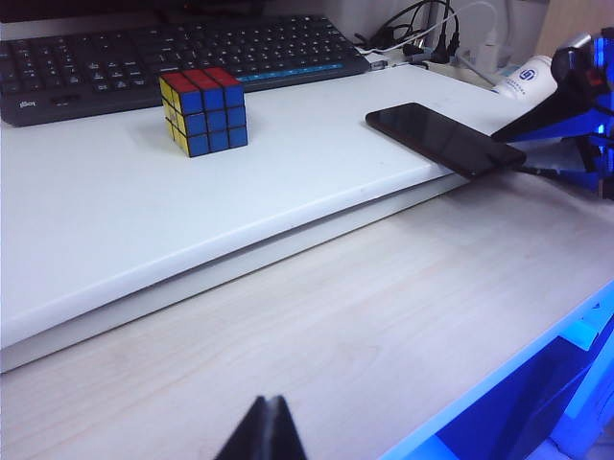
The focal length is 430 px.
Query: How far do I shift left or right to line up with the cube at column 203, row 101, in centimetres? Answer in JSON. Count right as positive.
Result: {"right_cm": -8.3}
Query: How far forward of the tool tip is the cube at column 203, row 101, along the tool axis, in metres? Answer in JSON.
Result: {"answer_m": 0.290}
